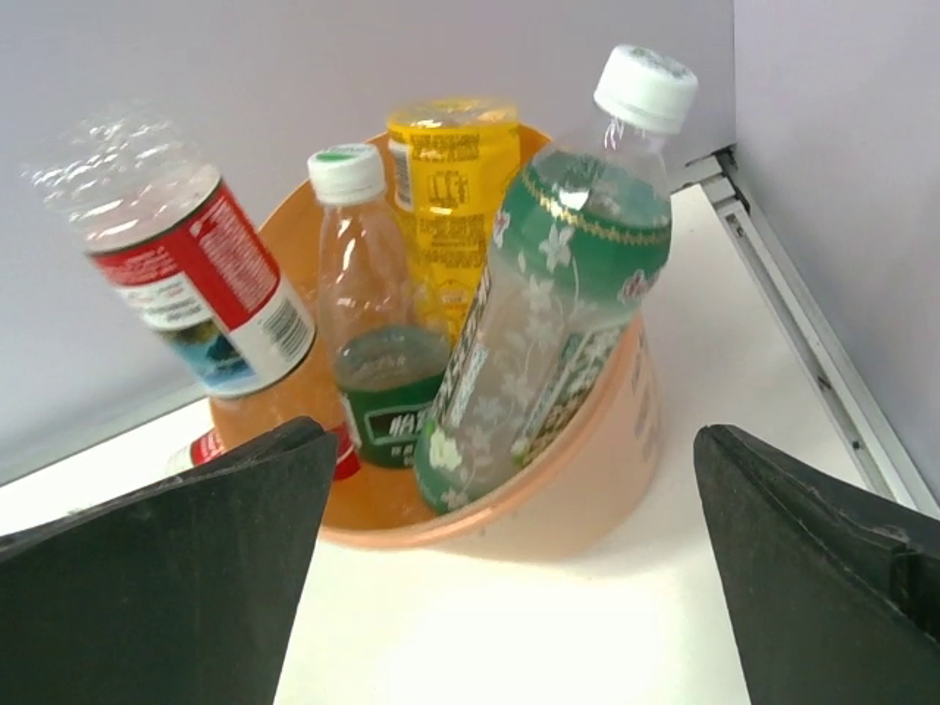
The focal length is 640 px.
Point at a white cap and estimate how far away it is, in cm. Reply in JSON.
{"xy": [645, 87], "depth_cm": 18.9}
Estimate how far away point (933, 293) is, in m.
0.374
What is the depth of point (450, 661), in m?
0.485
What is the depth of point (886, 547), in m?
0.074
